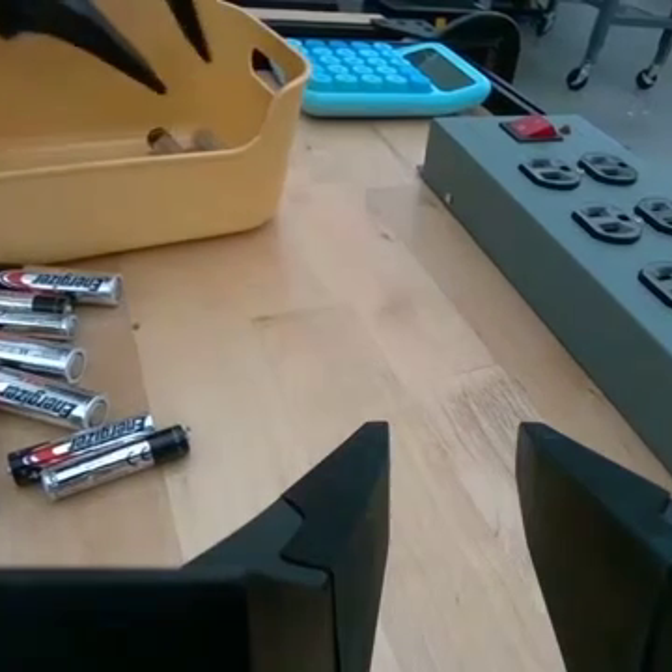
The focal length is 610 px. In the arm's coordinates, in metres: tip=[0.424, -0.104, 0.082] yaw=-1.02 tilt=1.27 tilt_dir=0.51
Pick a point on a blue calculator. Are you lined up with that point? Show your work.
Blue calculator: at (372, 81)
Going straight down, the gripper lands at: (402, 660)
Gap right in the picture ≈ -0.024 m
Gap up in the picture ≈ 0.373 m
Picture right, in the arm's axes = (cos(yaw), sin(yaw)) = (cos(-1.02), sin(-1.02)) = (0.523, -0.852)
Picture up, in the arm's axes = (-sin(yaw), cos(yaw)) = (0.852, 0.523)
Move = gap right · picture right + gap up · picture up = -0.024 · (0.523, -0.852) + 0.373 · (0.852, 0.523) = (0.305, 0.216) m
New position = tip + move = (0.424, -0.104) + (0.305, 0.216) = (0.729, 0.112) m
Distance to move = √(0.305² + 0.216²) = 0.374 m
Lined up (within 0.02 m)? 0.374 ≥ 0.02, so no
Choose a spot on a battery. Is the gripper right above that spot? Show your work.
Battery: at (107, 465)
Going straight down, the gripper lands at: (402, 660)
Gap right in the picture ≈ -0.093 m
Gap up in the picture ≈ 0.049 m
Picture right, in the arm's axes = (cos(yaw), sin(yaw)) = (cos(-1.02), sin(-1.02)) = (0.523, -0.852)
Picture up, in the arm's axes = (-sin(yaw), cos(yaw)) = (0.852, 0.523)
Move = gap right · picture right + gap up · picture up = -0.093 · (0.523, -0.852) + 0.049 · (0.852, 0.523) = (-0.007, 0.105) m
New position = tip + move = (0.424, -0.104) + (-0.007, 0.105) = (0.417, 0.001) m
Distance to move = √((-0.007)² + 0.105²) = 0.105 m
Lined up (within 0.02 m)? 0.105 ≥ 0.02, so no
